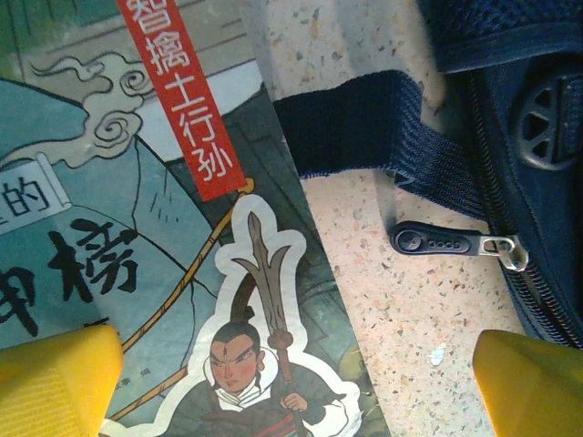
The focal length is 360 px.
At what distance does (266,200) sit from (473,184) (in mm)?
85

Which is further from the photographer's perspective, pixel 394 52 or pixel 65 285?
pixel 394 52

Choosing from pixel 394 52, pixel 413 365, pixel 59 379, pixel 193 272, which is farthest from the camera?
pixel 413 365

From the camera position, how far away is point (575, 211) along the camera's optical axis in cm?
12.1

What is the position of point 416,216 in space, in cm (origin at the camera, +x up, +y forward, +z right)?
(0.1, 13.8, 4.9)

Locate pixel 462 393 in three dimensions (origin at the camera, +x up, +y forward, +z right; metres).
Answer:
(-0.082, 0.163, 0.079)

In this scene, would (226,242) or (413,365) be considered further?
(413,365)

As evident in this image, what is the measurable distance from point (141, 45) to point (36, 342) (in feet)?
0.240

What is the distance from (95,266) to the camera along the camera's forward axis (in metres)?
0.092

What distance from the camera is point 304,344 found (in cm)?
10.9

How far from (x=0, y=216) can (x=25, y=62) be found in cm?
3.6

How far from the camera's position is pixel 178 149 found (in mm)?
91

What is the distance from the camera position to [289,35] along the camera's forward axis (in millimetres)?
109

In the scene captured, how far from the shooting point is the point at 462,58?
0.107 m

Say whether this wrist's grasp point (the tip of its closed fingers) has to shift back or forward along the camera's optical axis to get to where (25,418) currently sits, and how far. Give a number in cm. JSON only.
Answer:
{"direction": "back", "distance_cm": 3.0}

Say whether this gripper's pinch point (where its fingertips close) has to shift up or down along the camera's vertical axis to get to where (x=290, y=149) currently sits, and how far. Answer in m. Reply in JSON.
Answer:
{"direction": "up", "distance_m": 0.053}

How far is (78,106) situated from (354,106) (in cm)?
6.8

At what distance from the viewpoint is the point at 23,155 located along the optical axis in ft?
0.274

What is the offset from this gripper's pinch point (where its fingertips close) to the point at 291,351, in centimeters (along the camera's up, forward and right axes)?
(-0.7, 1.6, -0.1)

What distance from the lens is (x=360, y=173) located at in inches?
4.95

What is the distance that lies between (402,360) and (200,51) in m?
0.135

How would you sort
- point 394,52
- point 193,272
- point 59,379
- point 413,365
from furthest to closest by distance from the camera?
point 413,365 → point 394,52 → point 193,272 → point 59,379

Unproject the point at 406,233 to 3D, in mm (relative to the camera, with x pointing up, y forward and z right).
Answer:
(-6, 131, 43)

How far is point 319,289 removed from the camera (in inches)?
4.16

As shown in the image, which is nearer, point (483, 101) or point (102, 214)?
point (102, 214)

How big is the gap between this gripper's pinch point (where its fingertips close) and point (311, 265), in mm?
23

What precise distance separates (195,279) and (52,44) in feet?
0.217
